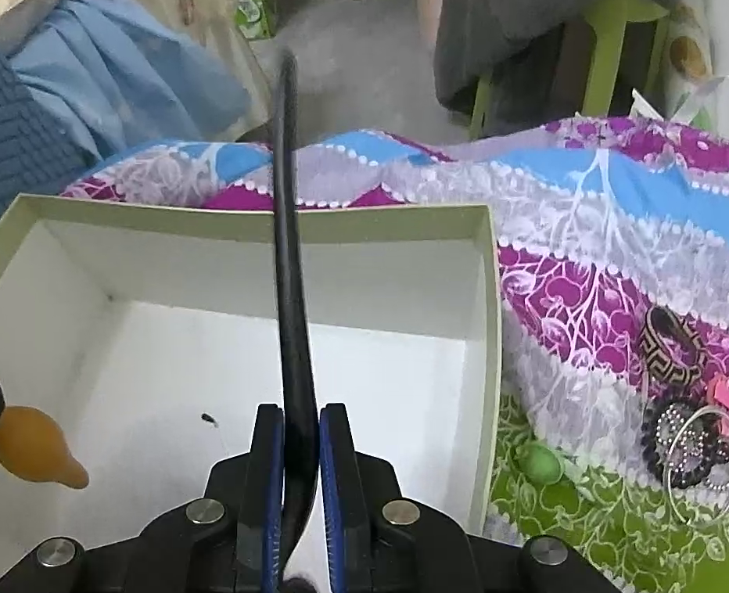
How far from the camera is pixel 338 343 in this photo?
0.26 meters

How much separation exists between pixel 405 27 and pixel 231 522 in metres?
1.38

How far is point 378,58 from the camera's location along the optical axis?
1122 millimetres

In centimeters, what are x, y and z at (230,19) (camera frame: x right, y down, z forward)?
(-19.7, -43.8, 64.4)

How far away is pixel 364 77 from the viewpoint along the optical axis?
3.551 feet

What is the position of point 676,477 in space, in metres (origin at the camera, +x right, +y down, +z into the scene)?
(0.169, 0.093, 0.203)

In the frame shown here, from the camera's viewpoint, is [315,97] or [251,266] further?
[315,97]

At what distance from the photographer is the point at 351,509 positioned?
8.0 cm

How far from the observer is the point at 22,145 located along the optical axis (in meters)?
0.26

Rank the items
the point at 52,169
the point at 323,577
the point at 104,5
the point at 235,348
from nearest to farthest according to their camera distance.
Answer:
the point at 323,577, the point at 235,348, the point at 52,169, the point at 104,5

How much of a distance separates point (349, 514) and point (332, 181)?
0.27 metres

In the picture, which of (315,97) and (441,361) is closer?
(441,361)

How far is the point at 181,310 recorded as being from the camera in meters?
0.28

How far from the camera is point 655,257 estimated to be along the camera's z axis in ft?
0.90

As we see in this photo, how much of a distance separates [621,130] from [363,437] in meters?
0.36

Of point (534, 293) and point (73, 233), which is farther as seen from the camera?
point (534, 293)

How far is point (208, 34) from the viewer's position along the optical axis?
24.11 inches

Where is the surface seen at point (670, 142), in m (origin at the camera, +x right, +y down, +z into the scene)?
(0.258, -0.123, 0.324)

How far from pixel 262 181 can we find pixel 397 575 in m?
0.29

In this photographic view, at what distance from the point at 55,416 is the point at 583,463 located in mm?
298

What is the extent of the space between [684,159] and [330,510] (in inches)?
14.99

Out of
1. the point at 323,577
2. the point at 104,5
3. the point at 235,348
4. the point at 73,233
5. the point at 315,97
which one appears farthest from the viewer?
the point at 315,97

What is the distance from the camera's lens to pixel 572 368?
0.796 feet
